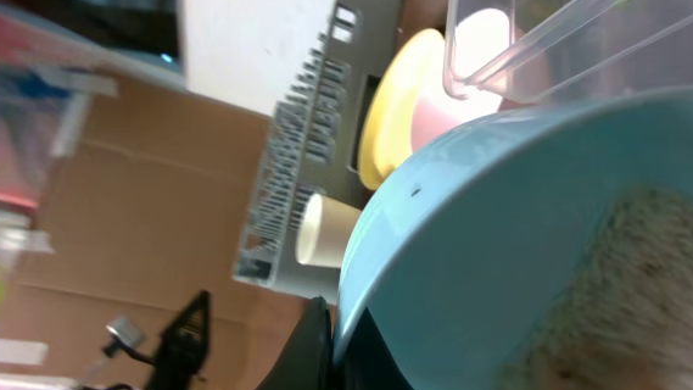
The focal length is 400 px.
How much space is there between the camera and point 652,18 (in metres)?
0.20

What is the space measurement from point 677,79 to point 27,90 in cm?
131.1

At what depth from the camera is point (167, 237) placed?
104.9 cm

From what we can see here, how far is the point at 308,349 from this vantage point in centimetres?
7.3

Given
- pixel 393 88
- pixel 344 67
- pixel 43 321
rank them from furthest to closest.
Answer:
pixel 43 321, pixel 344 67, pixel 393 88

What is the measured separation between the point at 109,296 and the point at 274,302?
1.481ft

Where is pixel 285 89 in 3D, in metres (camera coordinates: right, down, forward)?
(-0.157, -0.272, 1.009)

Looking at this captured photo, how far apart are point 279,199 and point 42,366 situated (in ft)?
2.29

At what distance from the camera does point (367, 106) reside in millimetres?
554

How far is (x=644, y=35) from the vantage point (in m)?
0.20

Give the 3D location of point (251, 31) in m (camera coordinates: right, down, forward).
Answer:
(-0.197, -0.340, 0.803)

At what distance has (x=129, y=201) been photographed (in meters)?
1.04

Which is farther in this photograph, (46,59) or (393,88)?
(46,59)

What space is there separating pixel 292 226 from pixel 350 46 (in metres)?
0.27

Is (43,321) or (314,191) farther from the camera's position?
(43,321)

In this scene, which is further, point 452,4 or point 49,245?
point 49,245

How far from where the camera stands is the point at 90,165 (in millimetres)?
1023

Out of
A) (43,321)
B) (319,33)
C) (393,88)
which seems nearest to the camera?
(393,88)

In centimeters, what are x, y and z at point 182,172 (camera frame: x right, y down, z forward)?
(-46.1, -6.3, 108.9)

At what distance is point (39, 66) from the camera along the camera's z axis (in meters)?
1.02

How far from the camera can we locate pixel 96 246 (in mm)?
997

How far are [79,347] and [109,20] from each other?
0.83 meters

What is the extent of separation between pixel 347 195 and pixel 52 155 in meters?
0.92
